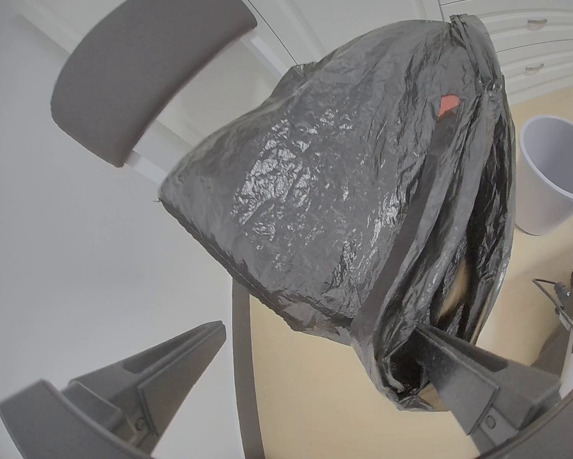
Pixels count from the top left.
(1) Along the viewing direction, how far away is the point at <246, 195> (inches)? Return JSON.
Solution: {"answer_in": 7.3}
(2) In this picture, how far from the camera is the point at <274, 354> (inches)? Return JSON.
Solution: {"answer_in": 25.8}
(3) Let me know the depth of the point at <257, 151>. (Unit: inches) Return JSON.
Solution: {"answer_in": 7.5}
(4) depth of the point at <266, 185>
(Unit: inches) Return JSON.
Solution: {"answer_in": 6.9}
